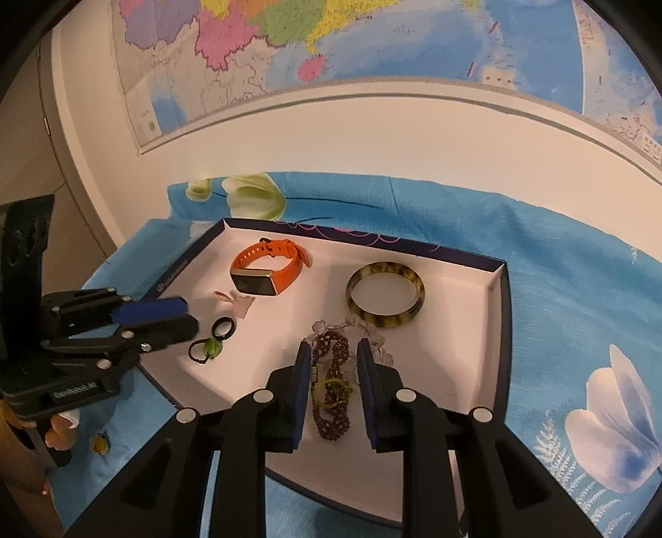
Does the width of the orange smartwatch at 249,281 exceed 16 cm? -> No
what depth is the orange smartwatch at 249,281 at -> ~20.6 cm
